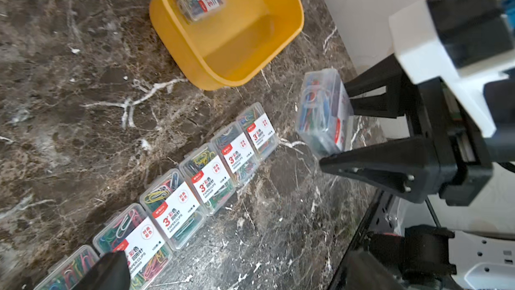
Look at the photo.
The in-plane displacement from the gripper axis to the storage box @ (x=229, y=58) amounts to 1.1cm to the left and 4.7cm down.
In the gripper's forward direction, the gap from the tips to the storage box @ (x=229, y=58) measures 35.1cm.
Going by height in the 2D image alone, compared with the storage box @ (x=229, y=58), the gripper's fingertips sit lower.
